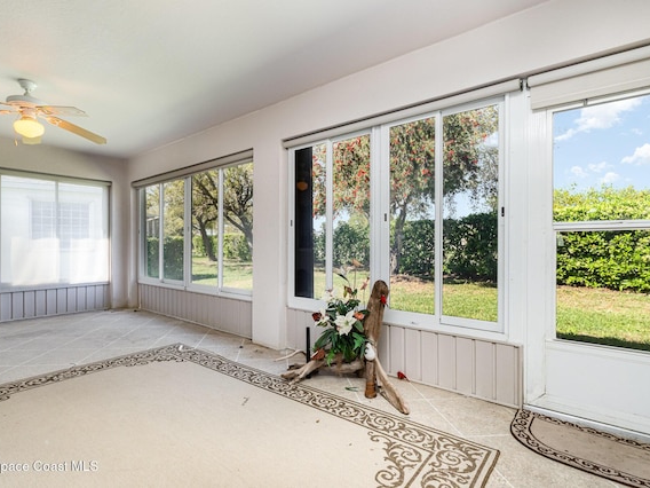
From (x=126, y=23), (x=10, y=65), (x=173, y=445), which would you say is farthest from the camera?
(x=10, y=65)

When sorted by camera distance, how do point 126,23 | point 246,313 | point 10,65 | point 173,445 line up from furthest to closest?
point 246,313 → point 10,65 → point 126,23 → point 173,445

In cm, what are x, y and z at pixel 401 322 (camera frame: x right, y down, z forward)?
(61, 64, 276)

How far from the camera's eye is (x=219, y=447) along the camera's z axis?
5.84ft

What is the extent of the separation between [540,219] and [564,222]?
13 centimetres

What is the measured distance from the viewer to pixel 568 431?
1.98m

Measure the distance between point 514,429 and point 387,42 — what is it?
2.65 metres

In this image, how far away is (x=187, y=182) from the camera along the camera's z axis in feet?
15.6

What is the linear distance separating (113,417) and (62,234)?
13.9ft

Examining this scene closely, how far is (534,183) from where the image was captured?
222cm

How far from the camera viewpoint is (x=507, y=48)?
2.22m

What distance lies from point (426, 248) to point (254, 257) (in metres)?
1.95

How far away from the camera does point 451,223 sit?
101 inches

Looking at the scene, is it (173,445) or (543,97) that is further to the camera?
(543,97)

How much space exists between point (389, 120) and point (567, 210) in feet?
4.61

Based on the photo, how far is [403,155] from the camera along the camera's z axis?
2.79m

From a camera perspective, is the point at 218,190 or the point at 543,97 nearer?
the point at 543,97

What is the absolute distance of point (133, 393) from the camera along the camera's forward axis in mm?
2388

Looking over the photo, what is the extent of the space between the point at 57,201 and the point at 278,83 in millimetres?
4239

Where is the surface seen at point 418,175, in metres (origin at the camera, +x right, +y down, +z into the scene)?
(0.74, -0.55, 2.73)

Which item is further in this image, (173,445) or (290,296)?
(290,296)

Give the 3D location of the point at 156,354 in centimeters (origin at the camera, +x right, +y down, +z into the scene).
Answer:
(-167, 109, 325)

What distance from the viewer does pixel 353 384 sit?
8.63 ft
